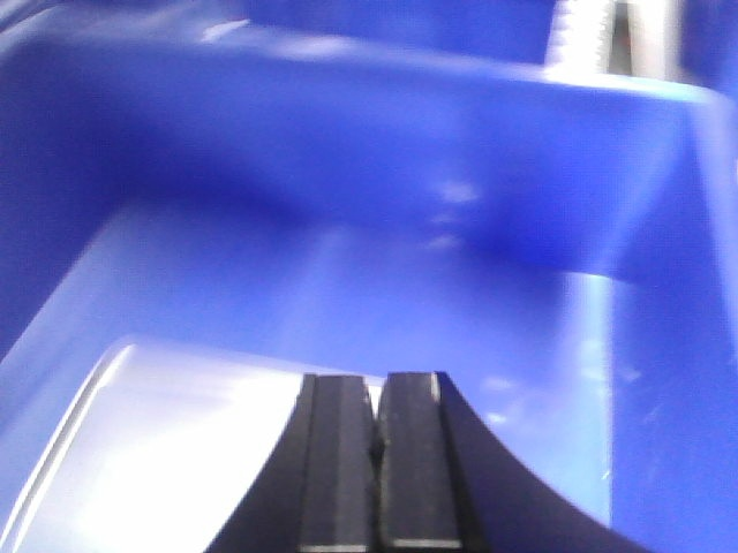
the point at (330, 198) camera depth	45.6cm
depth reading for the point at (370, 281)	44.3cm
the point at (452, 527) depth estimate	7.4cm
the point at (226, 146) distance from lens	44.2cm
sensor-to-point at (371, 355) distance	40.6cm
